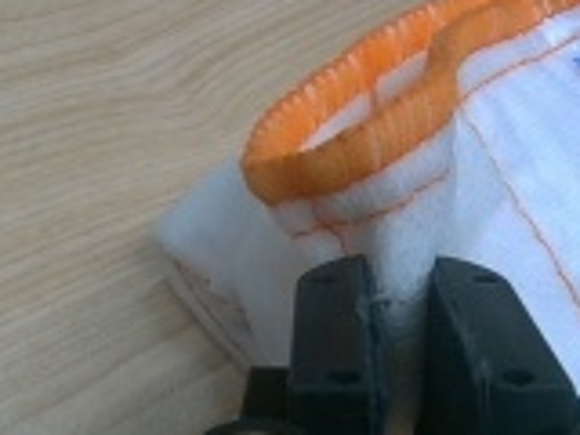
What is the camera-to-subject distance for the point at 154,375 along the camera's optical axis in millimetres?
138

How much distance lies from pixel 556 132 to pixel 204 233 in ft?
0.19

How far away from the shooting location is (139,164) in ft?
0.54

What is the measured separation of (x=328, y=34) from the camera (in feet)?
0.64

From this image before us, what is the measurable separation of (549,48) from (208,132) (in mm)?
74

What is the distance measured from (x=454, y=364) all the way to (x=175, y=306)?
0.251 feet

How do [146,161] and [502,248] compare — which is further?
[146,161]

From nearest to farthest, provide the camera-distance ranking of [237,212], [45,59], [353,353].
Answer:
[353,353] → [237,212] → [45,59]

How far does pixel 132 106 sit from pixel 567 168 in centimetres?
9.6

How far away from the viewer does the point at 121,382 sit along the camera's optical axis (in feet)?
0.45

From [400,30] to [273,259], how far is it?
3.8cm

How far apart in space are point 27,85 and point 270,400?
11.7 cm

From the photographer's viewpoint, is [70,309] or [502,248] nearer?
[502,248]

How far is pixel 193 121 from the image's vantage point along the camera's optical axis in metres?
0.17

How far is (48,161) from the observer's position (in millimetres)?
164

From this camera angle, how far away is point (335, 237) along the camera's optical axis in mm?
96

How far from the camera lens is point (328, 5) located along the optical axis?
0.20 metres

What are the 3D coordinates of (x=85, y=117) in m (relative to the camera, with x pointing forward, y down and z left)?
(0.171, -0.021, 0.043)

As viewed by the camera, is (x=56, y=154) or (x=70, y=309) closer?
(x=70, y=309)

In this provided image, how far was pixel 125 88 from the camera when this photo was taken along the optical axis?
17.8 centimetres

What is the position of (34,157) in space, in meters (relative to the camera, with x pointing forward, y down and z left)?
(0.164, -0.012, 0.052)

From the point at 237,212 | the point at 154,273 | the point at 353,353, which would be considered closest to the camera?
the point at 353,353

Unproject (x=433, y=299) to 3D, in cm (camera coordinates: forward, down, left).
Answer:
(9.2, 1.0, -1.7)
